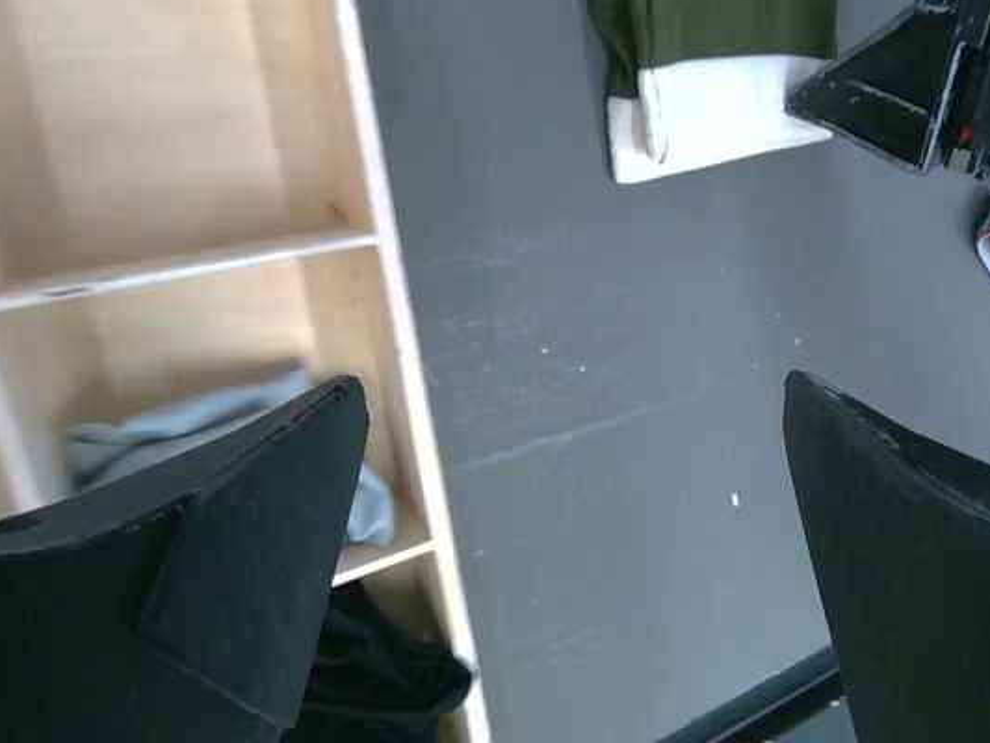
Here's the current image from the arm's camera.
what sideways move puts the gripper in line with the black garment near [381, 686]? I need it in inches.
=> Maybe 2.6 inches left.
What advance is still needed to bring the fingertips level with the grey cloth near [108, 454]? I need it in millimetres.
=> 25 millimetres more.
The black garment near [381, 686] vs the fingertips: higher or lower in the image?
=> The black garment near [381, 686] is lower in the image.
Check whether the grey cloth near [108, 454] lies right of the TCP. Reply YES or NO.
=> NO
